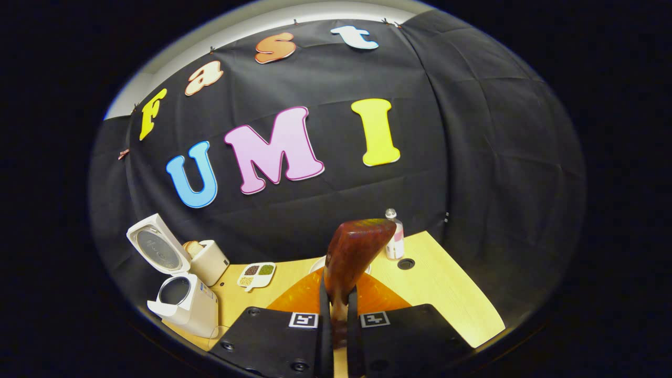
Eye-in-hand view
real distance the spot at column 324, row 316 to the spot at column 369, row 241 ... 5 cm.
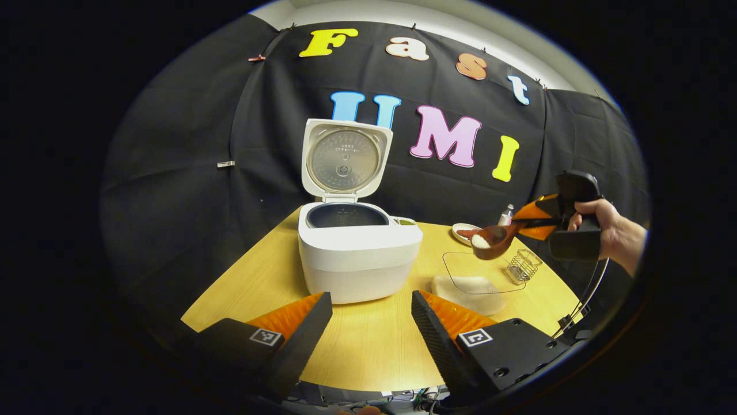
real distance the spot at column 258, row 172 to the spot at column 341, row 312 ... 84 cm.
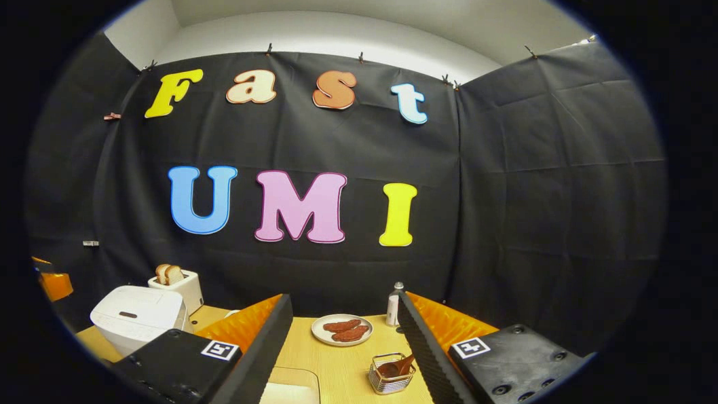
real distance the spot at column 429, row 93 to the spot at column 244, row 192 ... 123 cm.
